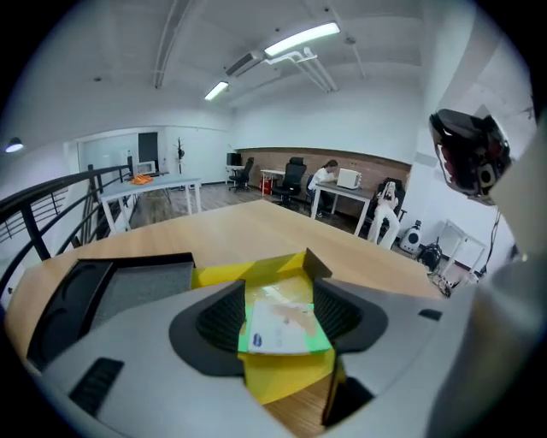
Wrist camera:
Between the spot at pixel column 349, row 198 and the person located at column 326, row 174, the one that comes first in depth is the person located at column 326, row 174.
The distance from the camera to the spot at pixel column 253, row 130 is 3.77 m.
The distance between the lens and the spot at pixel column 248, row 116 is 3.74 m.
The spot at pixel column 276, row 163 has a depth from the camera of 3.73 m.
